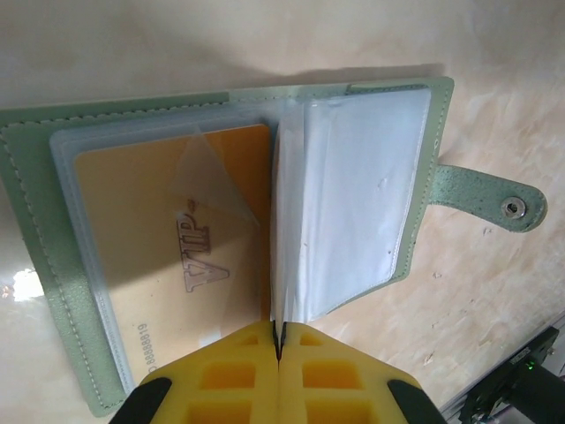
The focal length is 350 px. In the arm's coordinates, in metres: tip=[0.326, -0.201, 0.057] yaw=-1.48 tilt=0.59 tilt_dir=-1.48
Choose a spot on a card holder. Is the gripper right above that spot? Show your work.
Card holder: pixel (64, 256)
Where the gripper would land: (225, 279)
Error right in the picture: about -0.043 m
Error up in the picture: about 0.021 m
Picture right, in the arm's axes = (cos(yaw), sin(yaw)) = (cos(-1.48), sin(-1.48)) = (0.091, -0.996)
Picture up, in the arm's axes = (-sin(yaw), cos(yaw)) = (0.996, 0.091)
Move = error right * picture right + error up * picture up = -0.043 * (0.091, -0.996) + 0.021 * (0.996, 0.091) = (0.017, 0.045) m
Target = tip + move = (0.326, -0.201) + (0.017, 0.045) = (0.343, -0.156) m
Length of the move = sqrt(0.017^2 + 0.045^2) = 0.048 m
Lined up (within 0.02 m)? 0.048 >= 0.02, so no
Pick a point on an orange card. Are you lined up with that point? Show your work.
Orange card: pixel (159, 230)
Where the gripper would land: (225, 279)
Error right in the picture: about -0.019 m
Error up in the picture: about 0.025 m
Picture right, in the arm's axes = (cos(yaw), sin(yaw)) = (cos(-1.48), sin(-1.48)) = (0.091, -0.996)
Picture up, in the arm's axes = (-sin(yaw), cos(yaw)) = (0.996, 0.091)
Move = error right * picture right + error up * picture up = -0.019 * (0.091, -0.996) + 0.025 * (0.996, 0.091) = (0.023, 0.021) m
Target = tip + move = (0.326, -0.201) + (0.023, 0.021) = (0.349, -0.180) m
Length of the move = sqrt(0.023^2 + 0.021^2) = 0.031 m
Lined up (within 0.02 m)? 0.031 >= 0.02, so no
